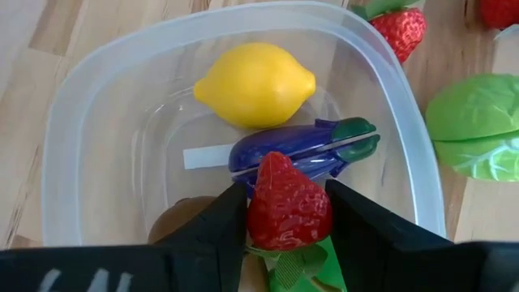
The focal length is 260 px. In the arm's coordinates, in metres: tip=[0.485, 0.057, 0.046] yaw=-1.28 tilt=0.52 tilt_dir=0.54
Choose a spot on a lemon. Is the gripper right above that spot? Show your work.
Lemon: at (255, 85)
Spot straight below the gripper: (289, 191)
Offset right in the picture ≈ -0.015 m
Offset up in the picture ≈ 0.047 m
Picture right, in the arm's axes = (cos(yaw), sin(yaw)) = (cos(-1.28), sin(-1.28)) = (0.287, -0.958)
Picture up, in the arm's axes = (-sin(yaw), cos(yaw)) = (0.958, 0.287)
Move = offset right × picture right + offset up × picture up = -0.015 × (0.287, -0.958) + 0.047 × (0.958, 0.287) = (0.041, 0.028) m
Goal = tip + move = (0.485, 0.057) + (0.041, 0.028) = (0.526, 0.085) m
Distance to move = √(0.041² + 0.028²) = 0.050 m
Lined up (within 0.02 m)? 0.050 ≥ 0.02, so no
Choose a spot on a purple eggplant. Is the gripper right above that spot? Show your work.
Purple eggplant: at (304, 148)
Spot straight below the gripper: (289, 191)
Offset right in the picture ≈ 0.007 m
Offset up in the picture ≈ 0.019 m
Picture right, in the arm's axes = (cos(yaw), sin(yaw)) = (cos(-1.28), sin(-1.28)) = (0.287, -0.958)
Picture up, in the arm's axes = (-sin(yaw), cos(yaw)) = (0.958, 0.287)
Move = offset right × picture right + offset up × picture up = 0.007 × (0.287, -0.958) + 0.019 × (0.958, 0.287) = (0.020, -0.001) m
Goal = tip + move = (0.485, 0.057) + (0.020, -0.001) = (0.505, 0.056) m
Distance to move = √(0.020² + (-0.001)²) = 0.02002 m
Lined up (within 0.02 m)? 0.02002 ≥ 0.02, so no
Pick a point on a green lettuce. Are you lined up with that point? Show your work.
Green lettuce: at (475, 122)
Spot straight below the gripper: (289, 191)
Offset right in the picture ≈ 0.080 m
Offset up in the picture ≈ 0.030 m
Picture right, in the arm's axes = (cos(yaw), sin(yaw)) = (cos(-1.28), sin(-1.28)) = (0.287, -0.958)
Picture up, in the arm's axes = (-sin(yaw), cos(yaw)) = (0.958, 0.287)
Move = offset right × picture right + offset up × picture up = 0.080 × (0.287, -0.958) + 0.030 × (0.958, 0.287) = (0.052, -0.068) m
Goal = tip + move = (0.485, 0.057) + (0.052, -0.068) = (0.537, -0.011) m
Distance to move = √(0.052² + (-0.068)²) = 0.086 m
Lined up (within 0.02 m)? 0.086 ≥ 0.02, so no
